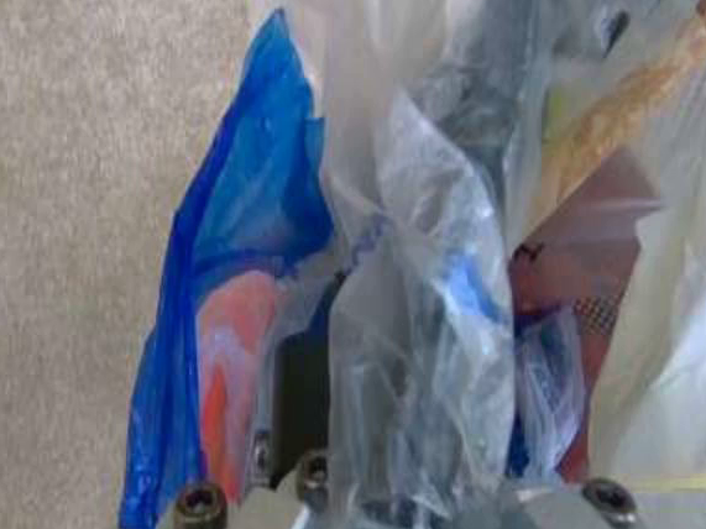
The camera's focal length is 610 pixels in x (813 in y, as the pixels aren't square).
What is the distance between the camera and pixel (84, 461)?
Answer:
395 mm
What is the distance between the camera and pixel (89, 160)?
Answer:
441 mm
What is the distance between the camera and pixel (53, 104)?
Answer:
435 mm
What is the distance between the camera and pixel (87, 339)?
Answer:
413 mm
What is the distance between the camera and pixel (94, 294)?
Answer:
422 mm
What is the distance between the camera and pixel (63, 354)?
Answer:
404 mm
